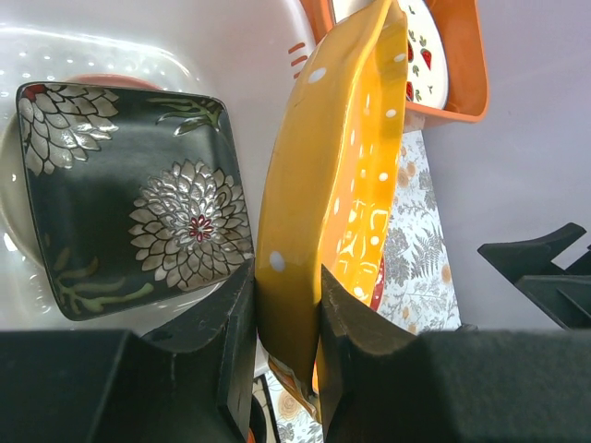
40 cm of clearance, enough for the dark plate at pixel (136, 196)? yep
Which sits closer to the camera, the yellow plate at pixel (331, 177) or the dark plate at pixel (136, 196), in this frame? the yellow plate
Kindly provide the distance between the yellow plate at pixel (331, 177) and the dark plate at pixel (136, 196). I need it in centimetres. 29 cm
